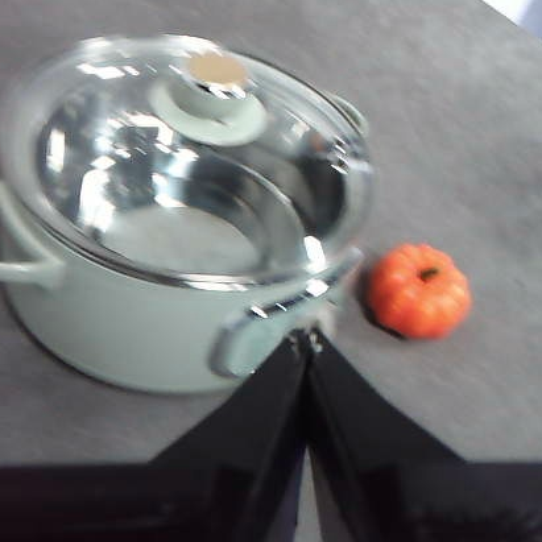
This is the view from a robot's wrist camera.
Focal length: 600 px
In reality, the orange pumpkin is 8.3 centimeters wide.
